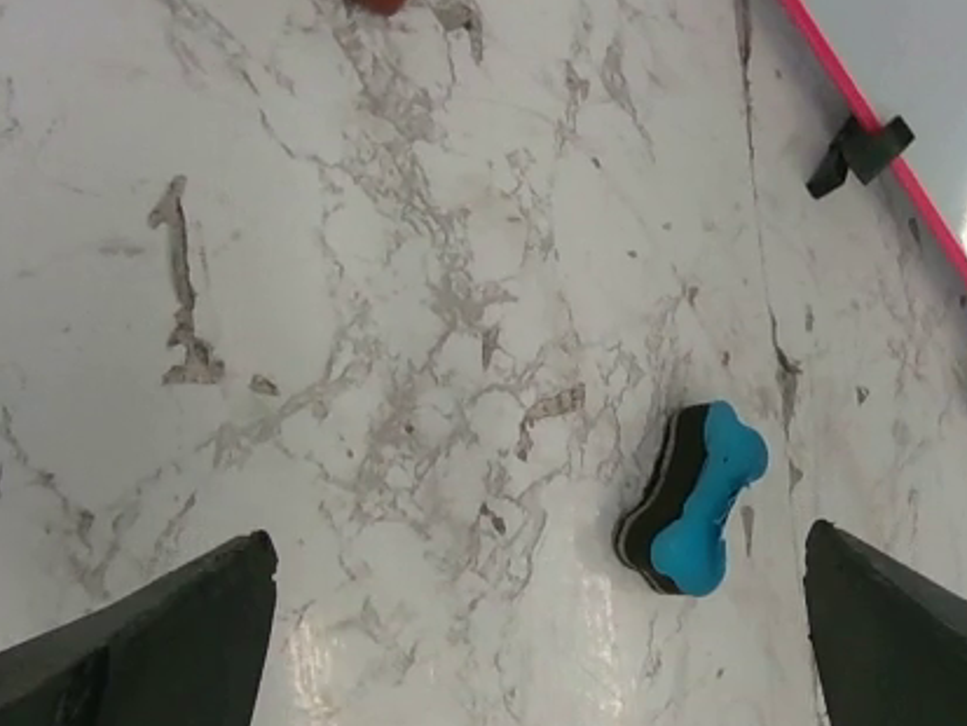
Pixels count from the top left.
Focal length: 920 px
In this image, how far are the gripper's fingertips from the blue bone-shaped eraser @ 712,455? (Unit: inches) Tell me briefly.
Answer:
About 7.9 inches.
